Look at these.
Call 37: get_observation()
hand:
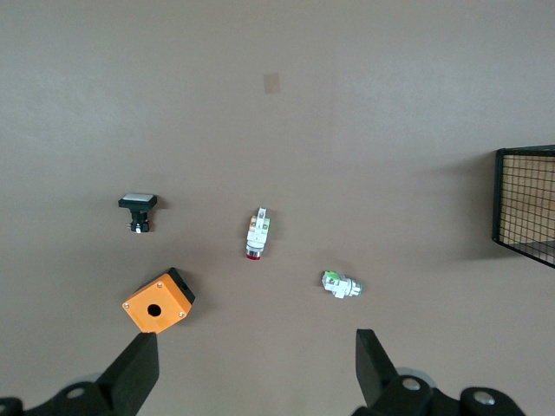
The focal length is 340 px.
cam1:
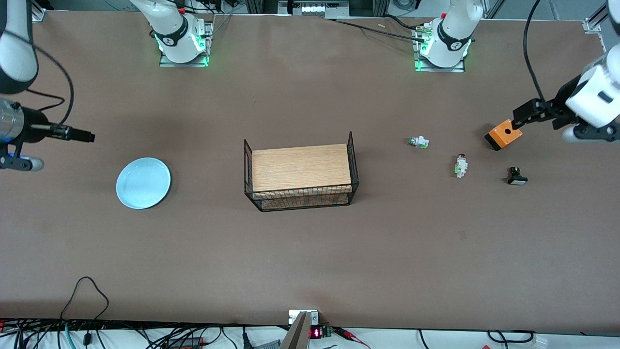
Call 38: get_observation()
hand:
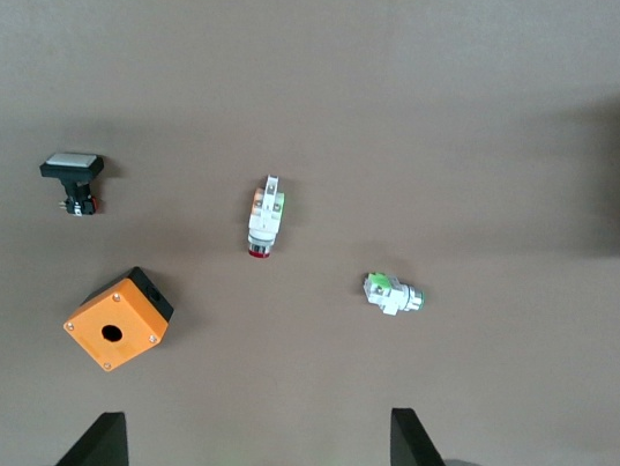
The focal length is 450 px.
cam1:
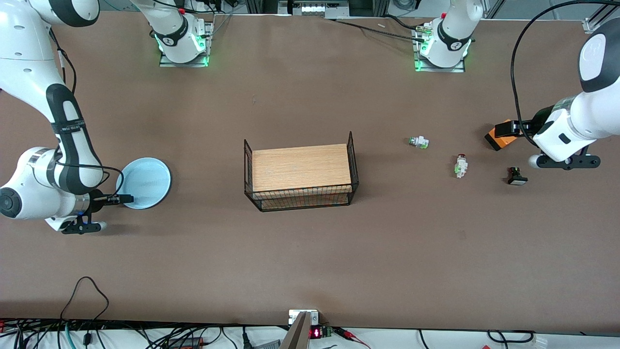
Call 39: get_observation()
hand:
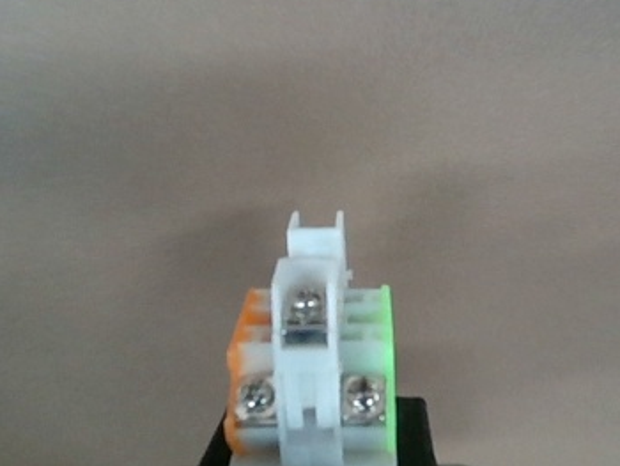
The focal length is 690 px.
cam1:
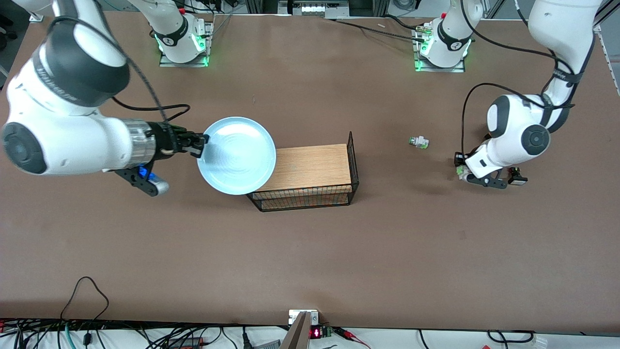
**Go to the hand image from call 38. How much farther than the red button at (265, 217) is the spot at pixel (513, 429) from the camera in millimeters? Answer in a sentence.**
From the camera, the spot at pixel (513, 429) is more distant than the red button at (265, 217) by 166 mm.

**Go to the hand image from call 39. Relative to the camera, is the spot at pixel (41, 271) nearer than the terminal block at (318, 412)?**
No

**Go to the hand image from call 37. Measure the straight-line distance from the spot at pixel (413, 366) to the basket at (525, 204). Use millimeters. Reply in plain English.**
Straight-line distance, the spot at pixel (413, 366) to the basket at (525, 204): 348 mm.

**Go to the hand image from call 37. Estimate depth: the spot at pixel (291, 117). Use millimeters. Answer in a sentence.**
Seen from the camera, the spot at pixel (291, 117) lies at a depth of 532 mm.

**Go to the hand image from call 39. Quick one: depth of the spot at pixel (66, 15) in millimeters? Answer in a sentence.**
Measured from the camera, the spot at pixel (66, 15) is 163 mm away.

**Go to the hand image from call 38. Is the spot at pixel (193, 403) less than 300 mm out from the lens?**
No

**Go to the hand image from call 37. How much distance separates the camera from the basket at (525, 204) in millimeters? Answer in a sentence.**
From where the picture was taken, the basket at (525, 204) is about 531 mm away.

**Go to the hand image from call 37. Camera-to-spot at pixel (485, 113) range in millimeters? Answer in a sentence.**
Seen from the camera, the spot at pixel (485, 113) lies at a depth of 536 mm.

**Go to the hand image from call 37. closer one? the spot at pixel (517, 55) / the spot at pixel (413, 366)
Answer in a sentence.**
Of the spot at pixel (517, 55) and the spot at pixel (413, 366), the one in front from the camera's view is the spot at pixel (517, 55).

